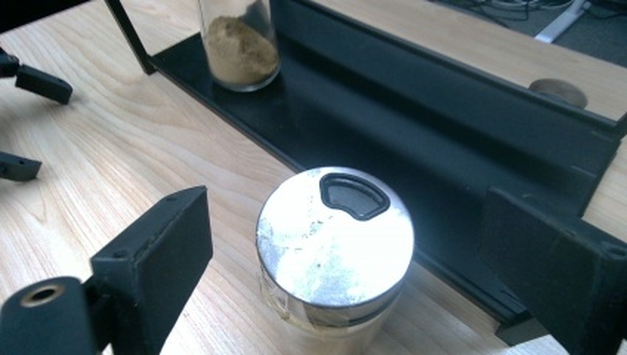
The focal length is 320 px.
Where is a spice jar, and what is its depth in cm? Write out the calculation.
Location: (235, 24)
Opposite edges: (205, 49), (274, 37)
Apparent size = √((274 − 205)² + (49 − 37)²) = 70 px
Physical size ≈ 5.8 cm
Distance = focal length × physical size ÷ apparent size = 320 × 5.8 ÷ 70 = 26.5 cm
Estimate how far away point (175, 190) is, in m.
0.243
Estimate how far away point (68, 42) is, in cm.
37.7
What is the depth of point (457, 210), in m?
0.213
